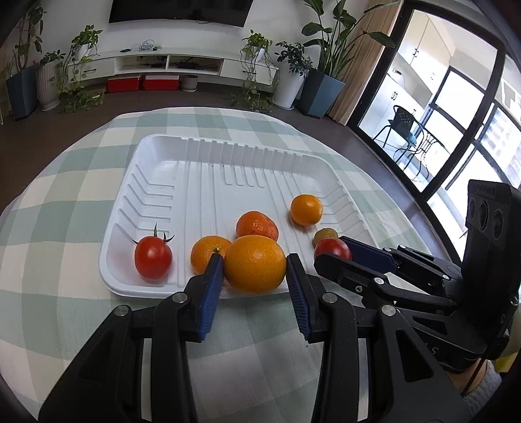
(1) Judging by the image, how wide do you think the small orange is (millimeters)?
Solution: Around 39 millimetres, I'd say.
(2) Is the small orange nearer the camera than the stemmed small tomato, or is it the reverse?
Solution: The stemmed small tomato is the nearer one.
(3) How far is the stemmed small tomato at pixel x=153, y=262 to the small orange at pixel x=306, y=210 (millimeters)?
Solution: Close to 165 millimetres.
